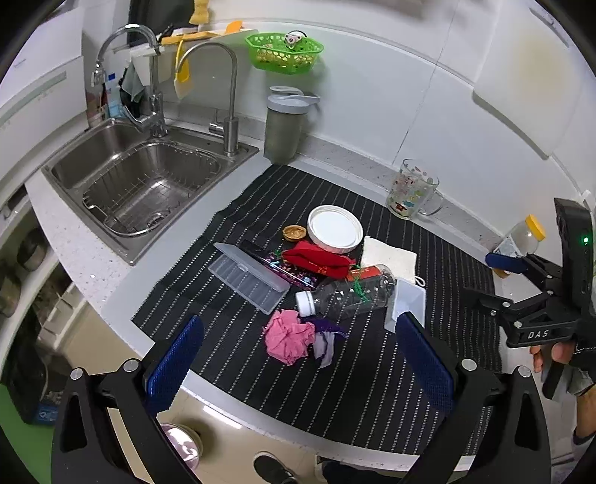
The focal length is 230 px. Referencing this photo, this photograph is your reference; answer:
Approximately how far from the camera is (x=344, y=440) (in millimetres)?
194

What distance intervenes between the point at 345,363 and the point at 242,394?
0.440 ft

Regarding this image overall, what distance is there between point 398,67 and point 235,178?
1.351 ft

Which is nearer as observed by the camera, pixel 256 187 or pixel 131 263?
pixel 131 263

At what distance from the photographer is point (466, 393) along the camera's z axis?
0.149 ft

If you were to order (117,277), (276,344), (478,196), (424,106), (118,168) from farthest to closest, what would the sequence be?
(118,168) > (478,196) > (424,106) > (117,277) > (276,344)

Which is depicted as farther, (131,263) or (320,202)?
(320,202)

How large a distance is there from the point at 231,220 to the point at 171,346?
30.3 cm

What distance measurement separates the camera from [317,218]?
39.9cm

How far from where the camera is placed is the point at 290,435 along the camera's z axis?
19.3 cm

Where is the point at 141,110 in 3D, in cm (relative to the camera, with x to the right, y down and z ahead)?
(-54.1, -46.0, 56.1)

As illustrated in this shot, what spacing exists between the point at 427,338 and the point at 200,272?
29.8 cm

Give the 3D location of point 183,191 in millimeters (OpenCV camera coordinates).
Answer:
(-325, -146, 586)

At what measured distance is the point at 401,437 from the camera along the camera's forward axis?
0.645 ft

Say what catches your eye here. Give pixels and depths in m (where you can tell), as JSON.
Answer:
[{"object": "empty plastic bottle", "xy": [350, 292], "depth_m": 0.264}, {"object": "sink", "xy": [140, 175], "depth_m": 0.540}, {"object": "crumpled pink paper", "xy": [288, 341], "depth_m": 0.237}, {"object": "clear flat box", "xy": [249, 276]}, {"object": "black striped mat", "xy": [372, 373], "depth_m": 0.256}, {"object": "red pouch", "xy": [315, 258], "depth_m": 0.284}]

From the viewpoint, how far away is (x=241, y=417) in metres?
0.20

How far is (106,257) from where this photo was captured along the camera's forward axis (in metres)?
0.28

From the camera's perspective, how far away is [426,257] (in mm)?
409
